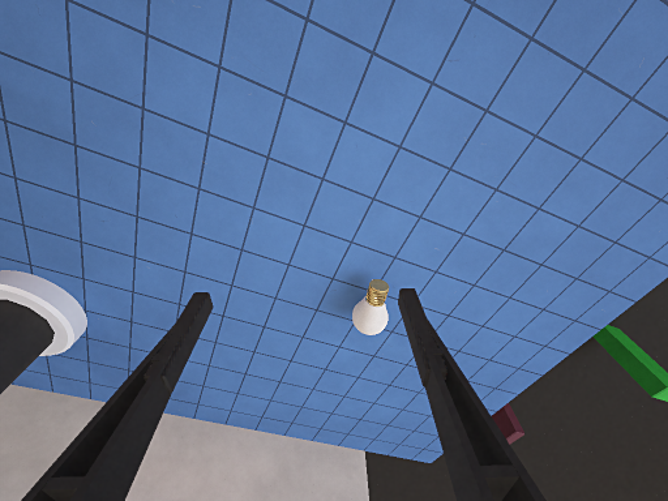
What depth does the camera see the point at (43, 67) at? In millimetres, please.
171
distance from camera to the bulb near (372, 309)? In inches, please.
10
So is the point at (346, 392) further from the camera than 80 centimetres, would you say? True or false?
False.
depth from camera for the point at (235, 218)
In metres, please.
0.22
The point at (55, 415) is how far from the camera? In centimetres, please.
51
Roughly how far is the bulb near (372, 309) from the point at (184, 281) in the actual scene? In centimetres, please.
17
